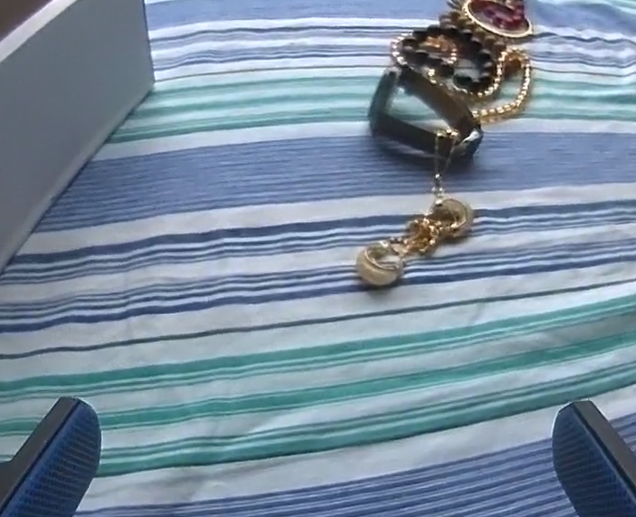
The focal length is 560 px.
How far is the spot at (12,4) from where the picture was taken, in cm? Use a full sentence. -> The spot at (12,4) lies at roughly 30.9 cm from the camera.
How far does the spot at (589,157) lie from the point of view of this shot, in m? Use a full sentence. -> From where the picture was taken, the spot at (589,157) is about 0.339 m away.
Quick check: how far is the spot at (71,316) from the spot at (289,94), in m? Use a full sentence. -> The distance from the spot at (71,316) to the spot at (289,94) is 0.201 m.
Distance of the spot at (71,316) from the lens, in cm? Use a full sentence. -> Looking through the camera, the spot at (71,316) is about 24.6 cm away.
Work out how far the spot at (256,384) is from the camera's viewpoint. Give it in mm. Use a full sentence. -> The depth of the spot at (256,384) is 235 mm.
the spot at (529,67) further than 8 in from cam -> yes
